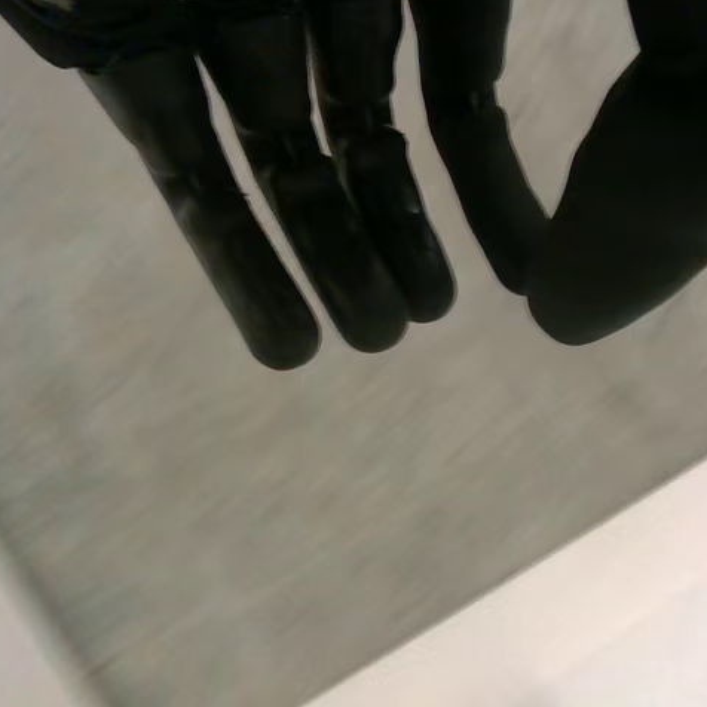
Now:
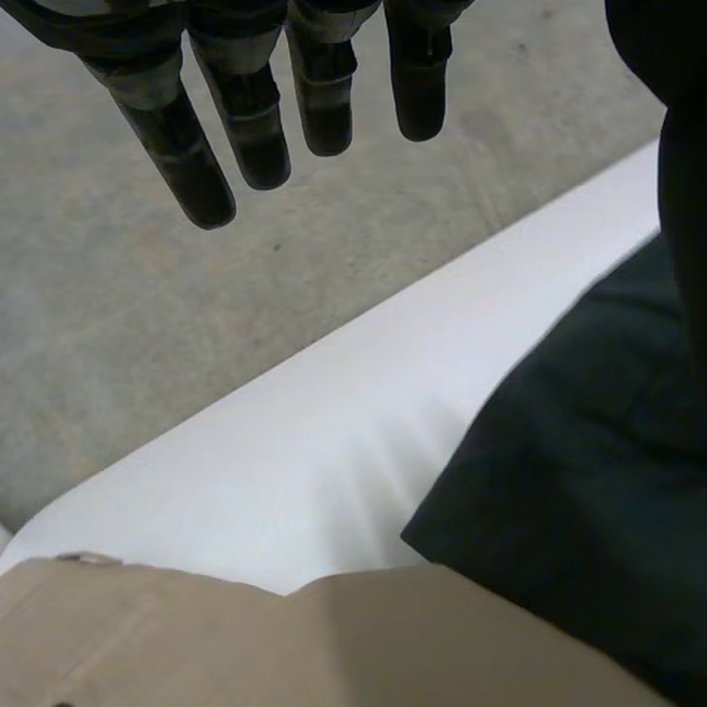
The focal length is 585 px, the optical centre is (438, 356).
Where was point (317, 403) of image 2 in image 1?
[492, 672]
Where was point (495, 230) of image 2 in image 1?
[657, 473]
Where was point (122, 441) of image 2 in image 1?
[293, 684]
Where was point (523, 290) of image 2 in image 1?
[705, 560]
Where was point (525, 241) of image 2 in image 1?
[694, 492]
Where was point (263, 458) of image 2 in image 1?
out of view
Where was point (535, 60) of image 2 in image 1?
[689, 314]
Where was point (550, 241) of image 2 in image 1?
out of view
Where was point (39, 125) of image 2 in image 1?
[261, 399]
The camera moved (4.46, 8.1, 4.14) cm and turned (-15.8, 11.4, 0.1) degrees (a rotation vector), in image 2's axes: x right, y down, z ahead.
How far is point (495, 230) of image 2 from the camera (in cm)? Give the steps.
In image 1: (657, 473)
Lens distortion: small
Without the rotation = (657, 473) rotated by (15.8, -11.4, -0.1) degrees = (529, 308)
Disparity in y = 308 − 230 = 78 px
Pixels from centre = 308 − 356 = -48 px
Depth = (focal length × move down − pixels from centre × move ahead) / disparity = (585 × 8.1 − (-48) × 4.14) / 78 = (4738.5 − (-198.72)) / 78 = 4937.22 / 78 = 63.3 cm
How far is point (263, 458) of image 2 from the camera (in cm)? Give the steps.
In image 1: out of view, so can't triangulate
Estimated depth ≈ 44.6 cm
